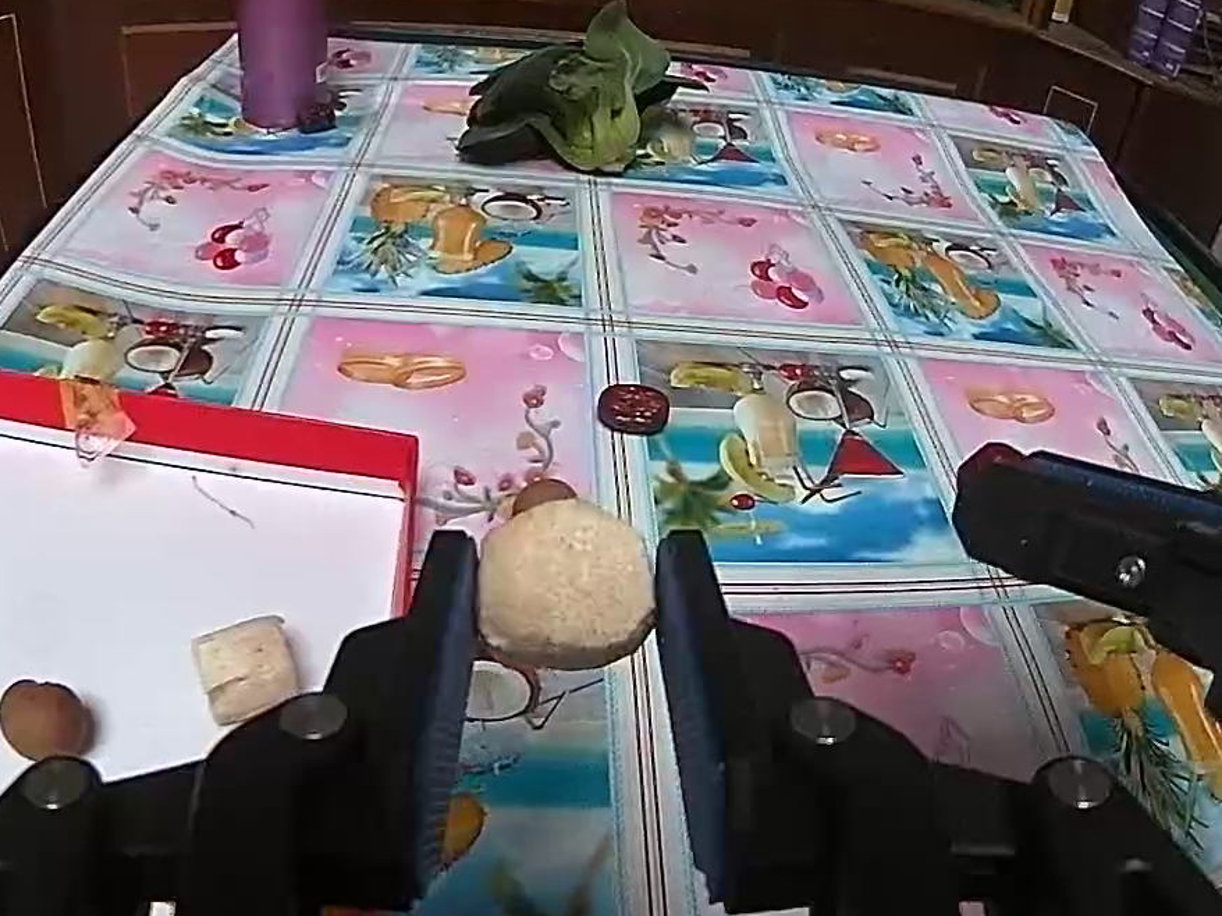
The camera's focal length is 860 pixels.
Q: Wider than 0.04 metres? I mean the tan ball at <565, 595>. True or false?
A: False
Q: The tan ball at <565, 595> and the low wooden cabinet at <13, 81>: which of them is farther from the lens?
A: low wooden cabinet
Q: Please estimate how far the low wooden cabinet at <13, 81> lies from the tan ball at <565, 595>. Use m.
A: 1.548
